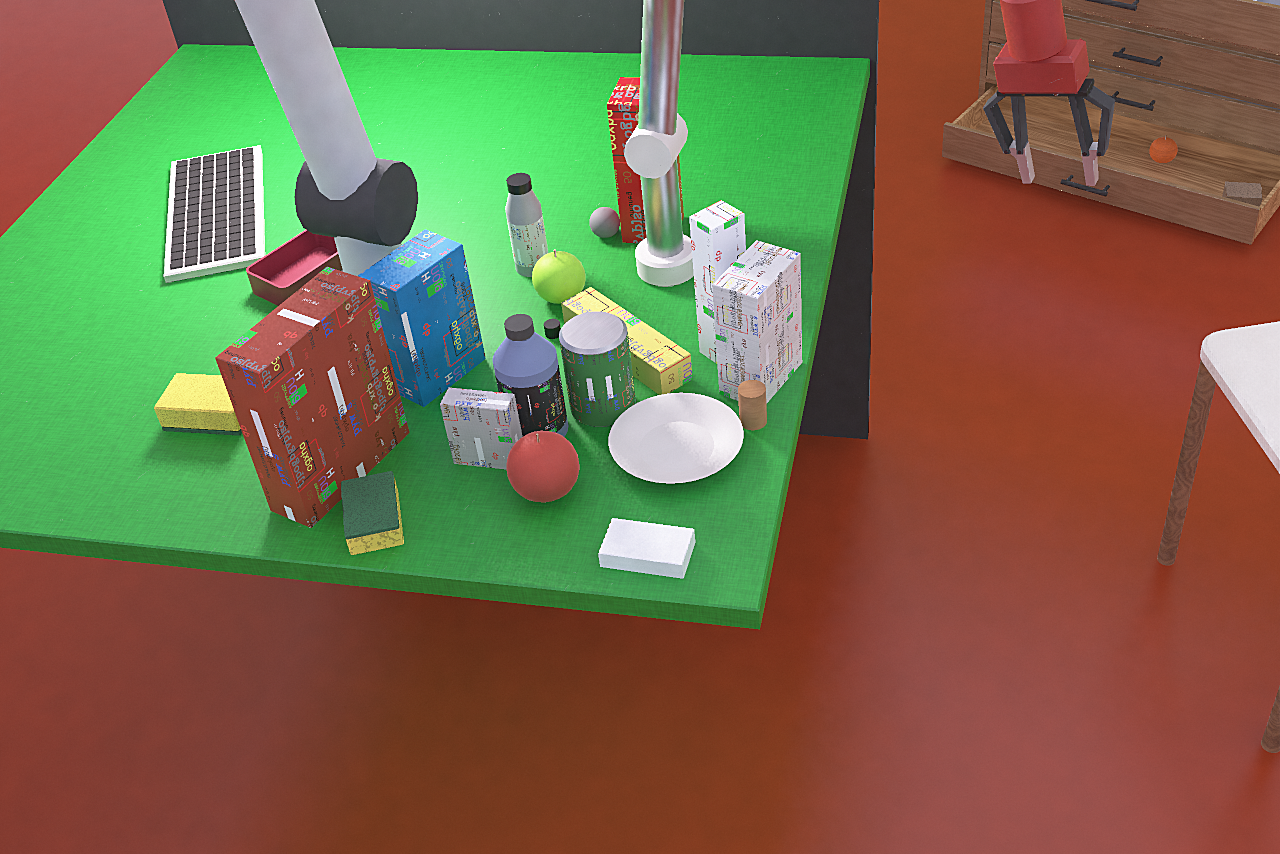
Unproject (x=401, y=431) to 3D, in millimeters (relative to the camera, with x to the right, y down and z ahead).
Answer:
(-264, 5, 1583)

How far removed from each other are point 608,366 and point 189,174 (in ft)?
2.807

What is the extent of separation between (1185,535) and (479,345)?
4.487ft

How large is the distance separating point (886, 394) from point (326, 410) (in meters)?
1.521

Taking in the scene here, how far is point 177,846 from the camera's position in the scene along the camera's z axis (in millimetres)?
2129

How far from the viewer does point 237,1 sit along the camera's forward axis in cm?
144.1

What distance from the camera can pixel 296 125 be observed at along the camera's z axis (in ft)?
5.109

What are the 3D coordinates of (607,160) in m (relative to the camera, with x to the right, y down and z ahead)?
(-0.046, -0.373, 2.001)

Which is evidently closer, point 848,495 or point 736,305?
point 736,305

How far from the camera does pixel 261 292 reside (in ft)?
5.951

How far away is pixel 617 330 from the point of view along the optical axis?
1524 millimetres

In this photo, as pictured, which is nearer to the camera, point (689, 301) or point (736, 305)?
point (736, 305)

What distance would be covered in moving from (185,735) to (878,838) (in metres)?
1.099

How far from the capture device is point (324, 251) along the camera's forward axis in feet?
6.184

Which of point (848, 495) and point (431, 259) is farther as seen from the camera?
point (848, 495)

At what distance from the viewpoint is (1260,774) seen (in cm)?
206.0

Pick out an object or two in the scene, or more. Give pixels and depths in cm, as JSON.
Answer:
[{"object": "plate", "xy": [676, 438], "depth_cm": 154.6}]

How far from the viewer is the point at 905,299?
2.975 metres
